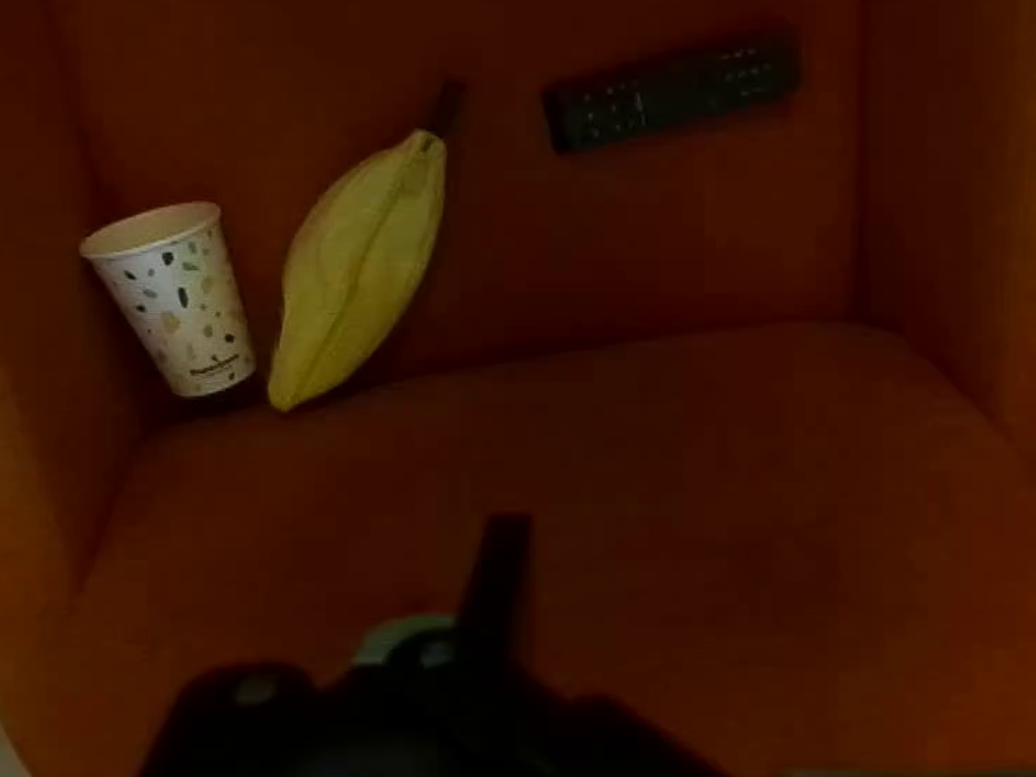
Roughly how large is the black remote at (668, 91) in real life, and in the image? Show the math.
Physical size ≈ 18.3 cm
Edges: (548, 122), (798, 59)
Apparent size = sqrt((798 - 548)^2 + (122 - 59)^2) = 258 px
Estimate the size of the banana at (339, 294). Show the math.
Physical size ≈ 21.2 cm
Edges: (282, 409), (422, 128)
Apparent size = sqrt((422 - 282)^2 + (409 - 128)^2) = 314 px
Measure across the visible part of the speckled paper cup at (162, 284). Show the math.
Physical size ≈ 12.5 cm
Edges: (146, 214), (189, 396)
Apparent size = sqrt((189 - 146)^2 + (396 - 214)^2) = 187 px
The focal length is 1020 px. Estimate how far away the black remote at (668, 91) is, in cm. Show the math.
Depth = focal length * physical size / apparent size = 1020 * 18.3 / 258 = 72.3 cm
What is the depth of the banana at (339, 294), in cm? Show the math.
Depth = focal length * physical size / apparent size = 1020 * 21.2 / 314 = 68.9 cm
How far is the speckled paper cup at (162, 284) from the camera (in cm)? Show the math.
Depth = focal length * physical size / apparent size = 1020 * 12.5 / 187 = 68.2 cm
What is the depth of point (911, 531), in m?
0.565
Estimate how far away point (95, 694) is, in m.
0.501
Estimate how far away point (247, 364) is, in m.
0.710
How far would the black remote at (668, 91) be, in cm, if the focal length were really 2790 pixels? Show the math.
Depth = focal length * physical size / apparent size = 2790 * 18.3 / 258 = 197.9 cm
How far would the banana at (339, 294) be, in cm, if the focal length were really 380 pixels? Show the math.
Depth = focal length * physical size / apparent size = 380 * 21.2 / 314 = 25.7 cm
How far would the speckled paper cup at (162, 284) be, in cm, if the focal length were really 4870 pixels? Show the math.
Depth = focal length * physical size / apparent size = 4870 * 12.5 / 187 = 325.5 cm
